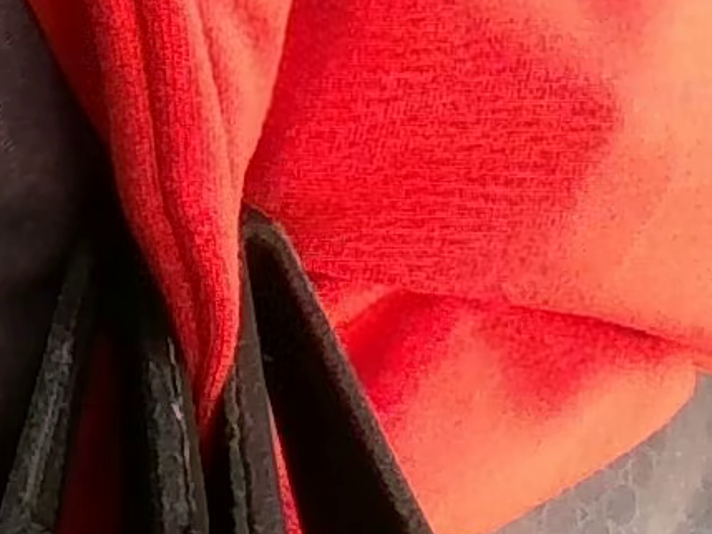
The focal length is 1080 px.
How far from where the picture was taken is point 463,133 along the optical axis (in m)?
0.117

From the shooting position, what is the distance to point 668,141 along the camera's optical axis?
0.135 m

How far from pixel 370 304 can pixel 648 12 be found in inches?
1.78

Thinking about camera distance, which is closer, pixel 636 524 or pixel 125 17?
pixel 125 17

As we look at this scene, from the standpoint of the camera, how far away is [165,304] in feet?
0.314

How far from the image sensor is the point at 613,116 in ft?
0.412

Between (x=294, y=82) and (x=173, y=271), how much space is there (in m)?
0.026

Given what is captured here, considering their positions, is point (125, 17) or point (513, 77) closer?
point (125, 17)

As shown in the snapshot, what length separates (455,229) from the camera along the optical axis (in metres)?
0.121

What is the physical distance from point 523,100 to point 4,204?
0.184 ft

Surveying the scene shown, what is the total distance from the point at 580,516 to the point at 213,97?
0.357ft

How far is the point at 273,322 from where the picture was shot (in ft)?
0.342

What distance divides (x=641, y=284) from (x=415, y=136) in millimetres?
44

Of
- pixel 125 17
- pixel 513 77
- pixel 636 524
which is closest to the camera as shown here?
pixel 125 17

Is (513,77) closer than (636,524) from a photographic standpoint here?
Yes

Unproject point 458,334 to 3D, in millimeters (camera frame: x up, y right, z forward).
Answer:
(-8, 11, 132)

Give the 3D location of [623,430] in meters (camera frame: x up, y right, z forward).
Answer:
(-0.022, 0.035, 0.162)

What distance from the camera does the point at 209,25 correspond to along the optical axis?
0.096 m

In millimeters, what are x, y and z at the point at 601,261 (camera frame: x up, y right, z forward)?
(1, 27, 136)

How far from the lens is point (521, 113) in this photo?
0.119 meters

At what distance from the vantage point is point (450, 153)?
0.384ft

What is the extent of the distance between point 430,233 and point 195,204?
1.40 inches

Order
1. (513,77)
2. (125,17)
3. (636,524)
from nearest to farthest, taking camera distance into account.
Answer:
(125,17) → (513,77) → (636,524)
